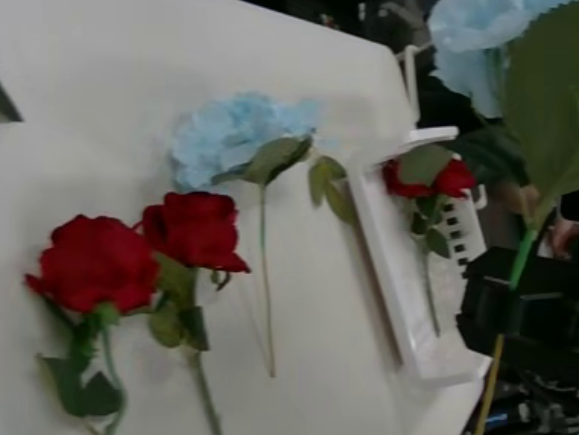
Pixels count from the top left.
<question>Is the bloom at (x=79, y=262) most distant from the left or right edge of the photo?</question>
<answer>Right</answer>
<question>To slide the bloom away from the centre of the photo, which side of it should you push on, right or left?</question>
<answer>Right</answer>
